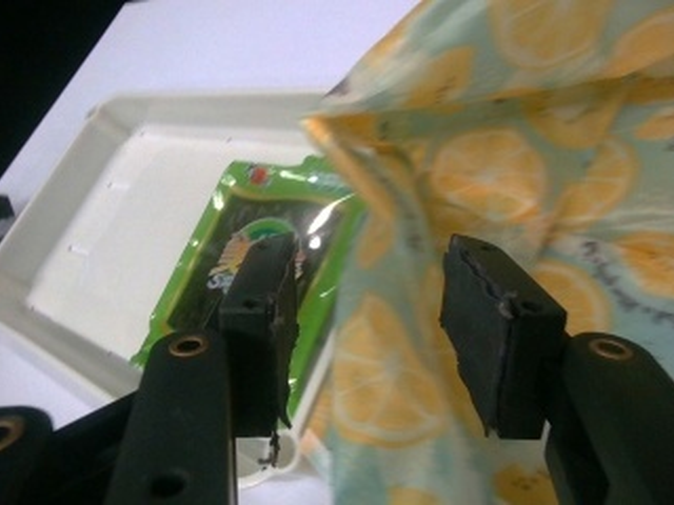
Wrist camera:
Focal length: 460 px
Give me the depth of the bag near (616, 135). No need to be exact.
That's 20 cm.

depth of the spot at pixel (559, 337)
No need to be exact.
Around 7 cm.

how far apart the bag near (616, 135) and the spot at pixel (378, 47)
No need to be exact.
Just about 12 cm.

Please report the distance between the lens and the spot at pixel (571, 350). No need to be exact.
The depth is 7 cm.

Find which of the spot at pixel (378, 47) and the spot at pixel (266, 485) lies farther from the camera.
The spot at pixel (266, 485), by depth.

